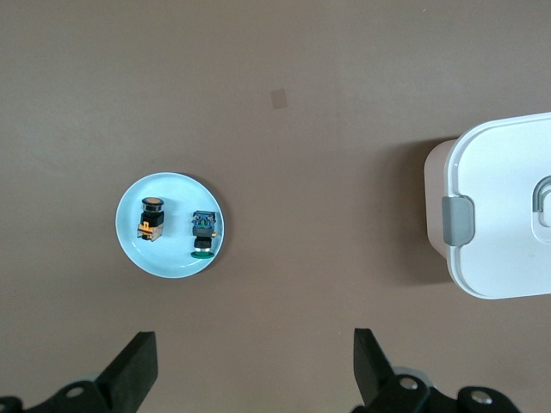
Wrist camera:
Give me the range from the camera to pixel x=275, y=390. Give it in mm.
I'd say 641 millimetres.

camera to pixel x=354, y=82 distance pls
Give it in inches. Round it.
About 21 inches from the camera.

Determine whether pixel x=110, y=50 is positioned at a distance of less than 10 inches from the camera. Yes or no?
no

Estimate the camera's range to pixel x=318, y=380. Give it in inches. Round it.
25 inches.

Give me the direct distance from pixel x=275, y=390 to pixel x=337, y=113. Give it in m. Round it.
I'd say 0.53 metres.

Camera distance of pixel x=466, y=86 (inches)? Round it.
21 inches.

